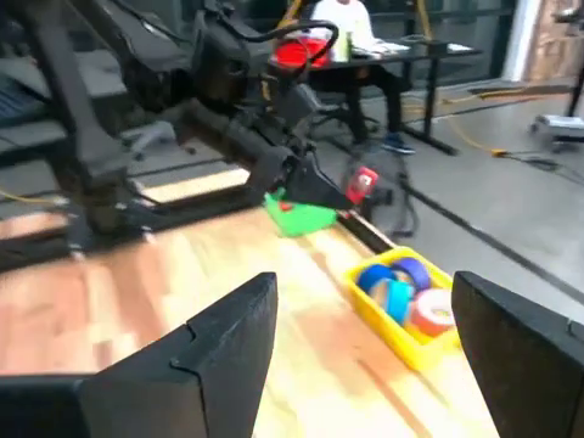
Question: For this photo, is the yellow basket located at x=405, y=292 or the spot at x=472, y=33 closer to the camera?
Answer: the yellow basket located at x=405, y=292

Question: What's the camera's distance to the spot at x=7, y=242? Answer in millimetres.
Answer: 651 millimetres

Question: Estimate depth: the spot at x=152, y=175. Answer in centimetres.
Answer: 300.1 centimetres

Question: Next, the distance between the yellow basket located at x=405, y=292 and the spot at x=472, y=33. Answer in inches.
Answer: 197.7 inches

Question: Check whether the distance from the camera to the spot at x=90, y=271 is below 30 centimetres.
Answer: no

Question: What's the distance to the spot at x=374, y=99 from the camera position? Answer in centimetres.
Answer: 406.4 centimetres

